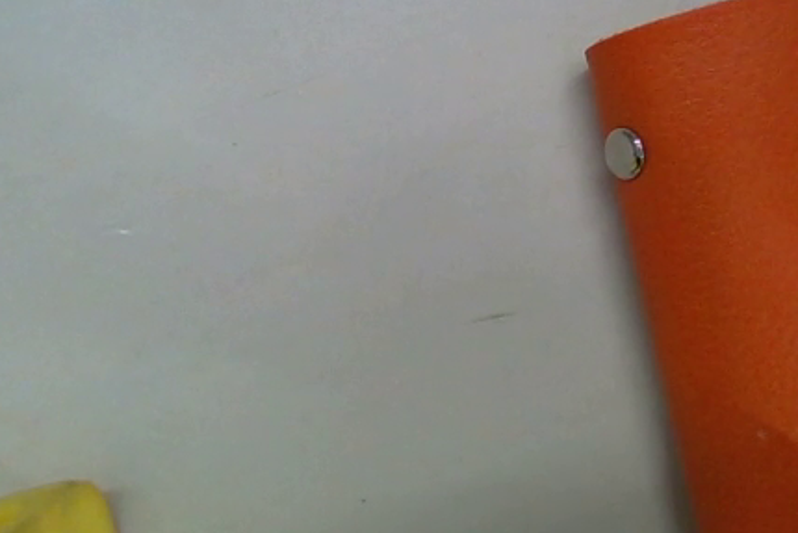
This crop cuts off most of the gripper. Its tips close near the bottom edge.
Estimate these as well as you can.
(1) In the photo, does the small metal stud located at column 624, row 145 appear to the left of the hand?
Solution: nope
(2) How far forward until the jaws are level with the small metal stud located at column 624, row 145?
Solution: 1.6 cm
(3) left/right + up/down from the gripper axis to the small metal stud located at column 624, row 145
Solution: 1.8 cm right and 4.4 cm up
